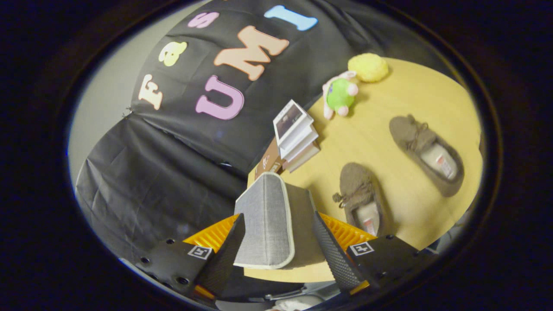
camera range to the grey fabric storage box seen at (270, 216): 10 in
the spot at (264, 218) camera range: 10 in
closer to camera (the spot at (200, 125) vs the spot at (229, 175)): The spot at (200, 125)
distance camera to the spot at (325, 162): 18 in
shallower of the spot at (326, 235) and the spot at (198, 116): The spot at (326, 235)
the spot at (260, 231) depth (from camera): 10 in
